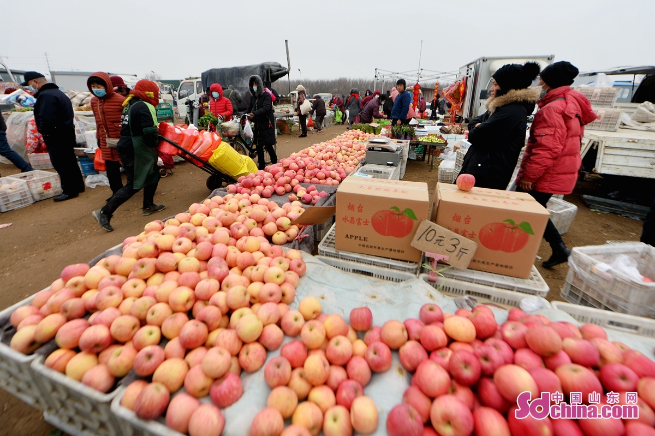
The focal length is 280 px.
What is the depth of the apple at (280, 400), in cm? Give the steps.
Edges: (270, 392), (295, 409)
Actual size ≈ 14.6 cm
Size in pixels = sqrt((295 - 270)^2 + (409 - 392)^2) = 30 px
Depth = focal length * actual size / size in pixels = 280 * 14.6 / 30 = 136.3 cm
